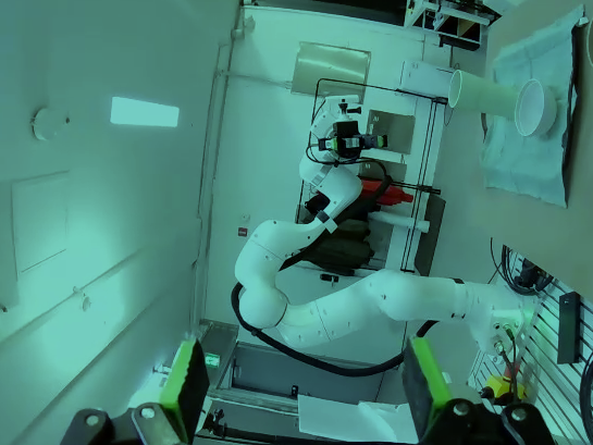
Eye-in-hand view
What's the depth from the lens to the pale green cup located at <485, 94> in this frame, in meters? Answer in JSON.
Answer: {"result_m": 0.75}
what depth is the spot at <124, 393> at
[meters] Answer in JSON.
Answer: {"result_m": 2.55}
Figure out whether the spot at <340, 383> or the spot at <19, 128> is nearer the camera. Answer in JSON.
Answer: {"result": "spot at <19, 128>"}
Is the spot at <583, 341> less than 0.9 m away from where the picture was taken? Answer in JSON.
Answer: {"result": true}
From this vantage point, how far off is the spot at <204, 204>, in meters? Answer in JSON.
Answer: {"result_m": 3.78}
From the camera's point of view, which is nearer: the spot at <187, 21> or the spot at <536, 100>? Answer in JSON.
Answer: {"result": "spot at <536, 100>"}
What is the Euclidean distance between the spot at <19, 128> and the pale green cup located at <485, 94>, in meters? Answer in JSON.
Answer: {"result_m": 1.63}
